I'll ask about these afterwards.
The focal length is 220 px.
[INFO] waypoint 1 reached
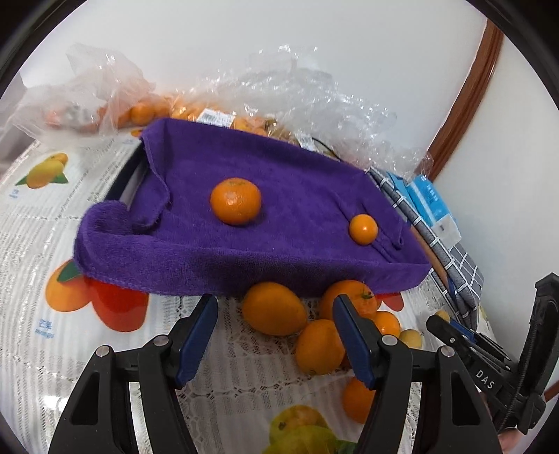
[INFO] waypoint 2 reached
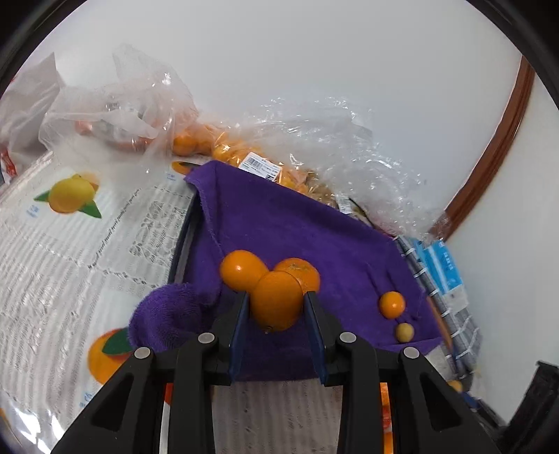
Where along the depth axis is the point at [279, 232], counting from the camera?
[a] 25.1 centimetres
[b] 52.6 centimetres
a
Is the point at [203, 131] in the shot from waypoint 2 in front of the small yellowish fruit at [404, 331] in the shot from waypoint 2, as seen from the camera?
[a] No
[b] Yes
a
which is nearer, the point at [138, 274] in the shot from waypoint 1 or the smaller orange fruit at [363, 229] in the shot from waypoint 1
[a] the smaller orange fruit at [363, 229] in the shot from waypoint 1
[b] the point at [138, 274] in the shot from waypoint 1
b
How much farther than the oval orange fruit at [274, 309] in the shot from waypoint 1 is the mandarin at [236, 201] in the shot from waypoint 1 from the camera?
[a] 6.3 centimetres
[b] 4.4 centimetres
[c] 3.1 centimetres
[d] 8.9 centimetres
b
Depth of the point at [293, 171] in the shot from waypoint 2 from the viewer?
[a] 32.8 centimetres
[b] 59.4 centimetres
a
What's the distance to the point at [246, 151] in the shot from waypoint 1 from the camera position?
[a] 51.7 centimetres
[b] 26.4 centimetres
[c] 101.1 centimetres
b
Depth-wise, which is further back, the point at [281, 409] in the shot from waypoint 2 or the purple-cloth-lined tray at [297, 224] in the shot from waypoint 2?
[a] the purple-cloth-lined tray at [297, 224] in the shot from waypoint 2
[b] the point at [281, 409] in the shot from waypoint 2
a
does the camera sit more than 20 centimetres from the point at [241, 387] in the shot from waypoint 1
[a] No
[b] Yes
a
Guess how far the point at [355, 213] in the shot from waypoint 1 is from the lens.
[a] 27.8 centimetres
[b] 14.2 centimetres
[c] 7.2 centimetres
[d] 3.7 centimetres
a
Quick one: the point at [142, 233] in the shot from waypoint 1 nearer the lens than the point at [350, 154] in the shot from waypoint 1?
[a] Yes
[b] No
a
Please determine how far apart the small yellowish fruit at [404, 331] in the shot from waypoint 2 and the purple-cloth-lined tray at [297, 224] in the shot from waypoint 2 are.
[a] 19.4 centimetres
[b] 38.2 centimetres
a
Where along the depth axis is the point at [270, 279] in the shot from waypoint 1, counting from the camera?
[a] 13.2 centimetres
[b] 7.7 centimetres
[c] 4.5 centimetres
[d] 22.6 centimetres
a
